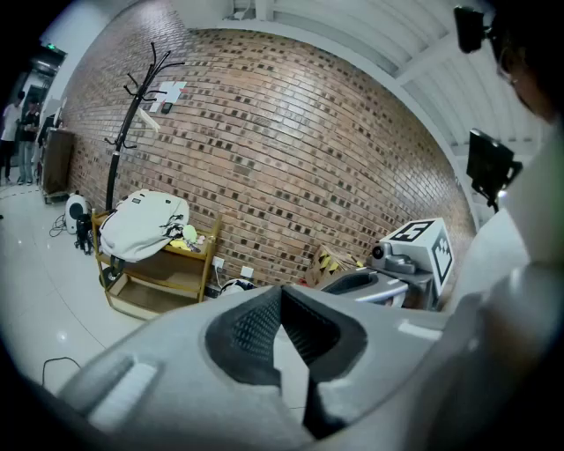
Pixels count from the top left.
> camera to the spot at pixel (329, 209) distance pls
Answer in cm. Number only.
95.1
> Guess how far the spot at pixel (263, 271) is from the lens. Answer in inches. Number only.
40.2
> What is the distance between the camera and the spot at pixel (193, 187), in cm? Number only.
83.2
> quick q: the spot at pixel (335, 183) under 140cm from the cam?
yes
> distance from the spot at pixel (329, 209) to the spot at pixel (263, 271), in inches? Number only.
27.8
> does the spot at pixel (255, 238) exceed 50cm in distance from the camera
yes
